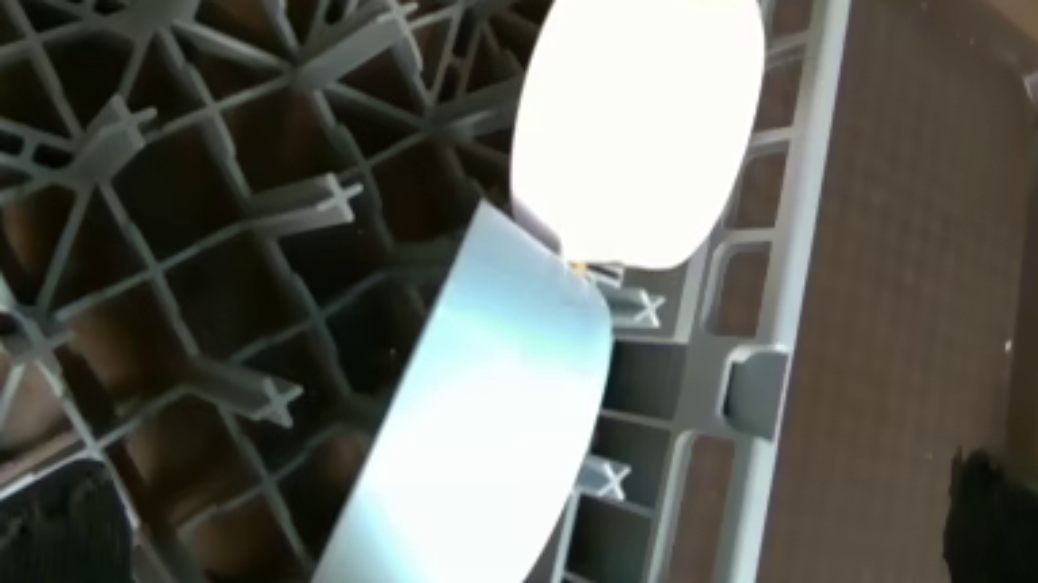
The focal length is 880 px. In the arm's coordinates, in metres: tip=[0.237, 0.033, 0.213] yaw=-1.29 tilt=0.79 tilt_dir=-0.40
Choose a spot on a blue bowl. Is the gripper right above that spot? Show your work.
Blue bowl: pixel (470, 432)
Going straight down, the gripper lands at: (146, 364)
Gap right in the image ≈ 0.048 m
Gap up in the image ≈ -0.008 m
Image right, in the arm's axes = (cos(yaw), sin(yaw)) = (cos(-1.29), sin(-1.29)) = (0.277, -0.961)
Image up, in the arm's axes = (-sin(yaw), cos(yaw)) = (0.961, 0.277)
Move = gap right · image right + gap up · image up = 0.048 · (0.277, -0.961) + (-0.008) · (0.961, 0.277) = (0.006, -0.048) m
Target = tip + move = (0.237, 0.033) + (0.006, -0.048) = (0.243, -0.015) m
Distance to move = √(0.006² + (-0.048)²) = 0.048 m
Lined up (within 0.02 m)? 0.048 ≥ 0.02, so no
